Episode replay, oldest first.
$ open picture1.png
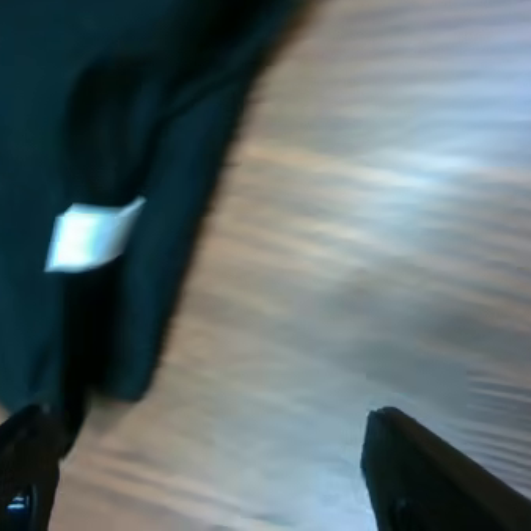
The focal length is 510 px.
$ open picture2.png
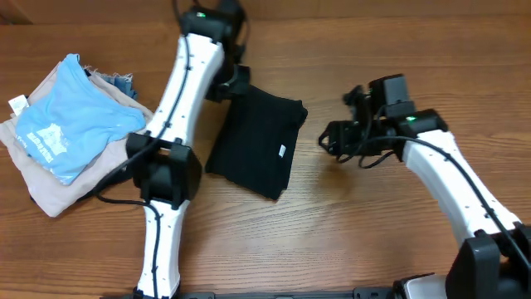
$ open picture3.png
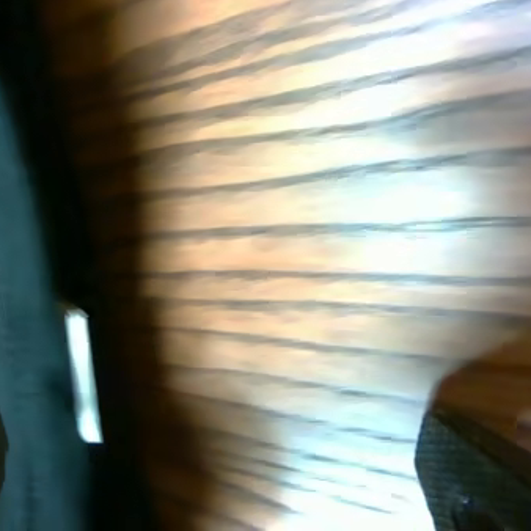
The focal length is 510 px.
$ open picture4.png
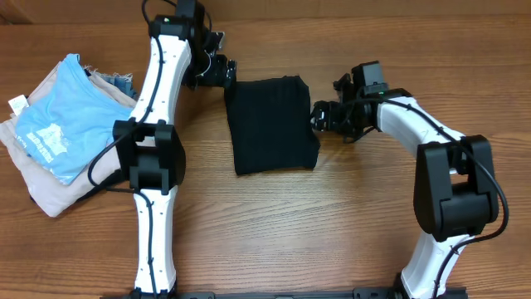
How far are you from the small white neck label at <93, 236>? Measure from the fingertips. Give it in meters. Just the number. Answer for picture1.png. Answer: 0.142
